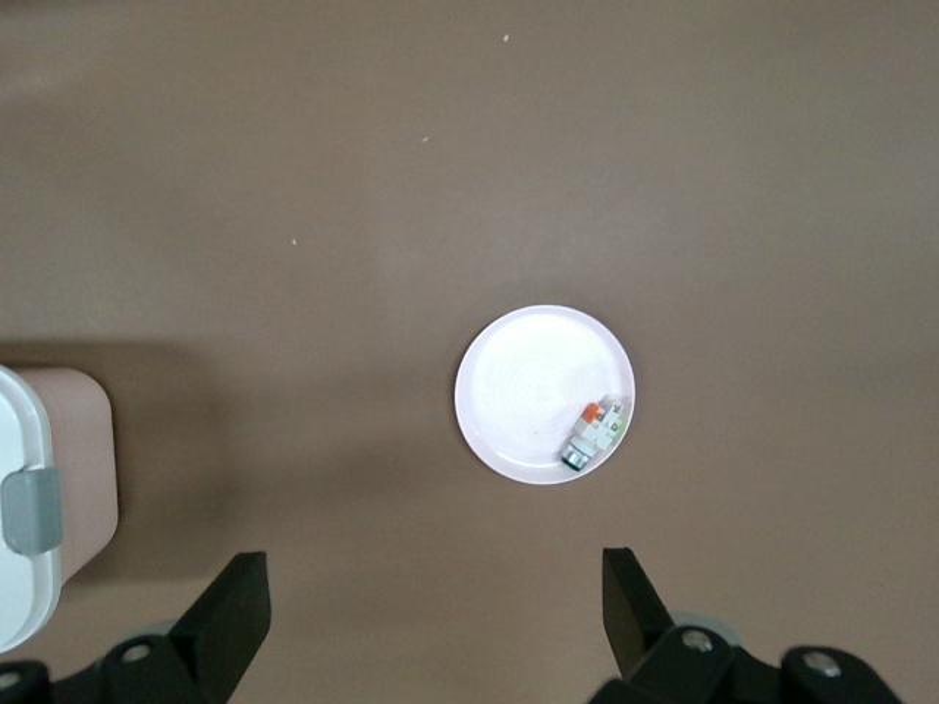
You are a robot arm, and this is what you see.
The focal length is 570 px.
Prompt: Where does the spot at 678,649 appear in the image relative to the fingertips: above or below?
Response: Below.

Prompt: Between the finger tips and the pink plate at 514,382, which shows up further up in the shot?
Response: The pink plate at 514,382.

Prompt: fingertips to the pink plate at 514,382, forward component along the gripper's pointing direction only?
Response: 42.8 cm forward.

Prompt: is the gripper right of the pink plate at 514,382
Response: No.

